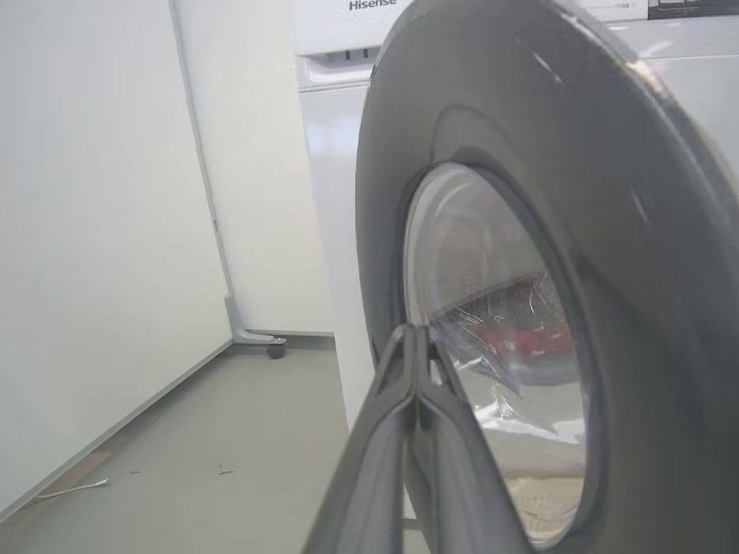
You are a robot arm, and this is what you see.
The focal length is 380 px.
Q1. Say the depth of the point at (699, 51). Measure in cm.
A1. 32.4 centimeters from the camera.

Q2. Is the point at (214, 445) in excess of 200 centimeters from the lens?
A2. No.

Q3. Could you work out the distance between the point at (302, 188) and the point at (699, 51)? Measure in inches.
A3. My estimate is 34.4 inches.

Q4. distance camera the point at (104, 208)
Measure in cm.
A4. It's about 86.0 centimeters away.

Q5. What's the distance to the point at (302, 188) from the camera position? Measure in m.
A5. Looks like 1.038 meters.

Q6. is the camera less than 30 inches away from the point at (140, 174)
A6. No.

